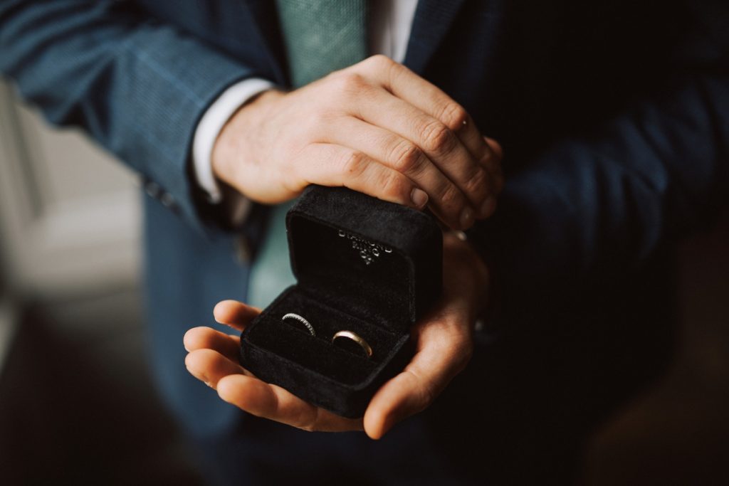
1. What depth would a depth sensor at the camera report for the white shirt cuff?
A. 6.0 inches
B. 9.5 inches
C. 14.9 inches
C.
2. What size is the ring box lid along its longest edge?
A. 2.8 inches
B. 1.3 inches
A.
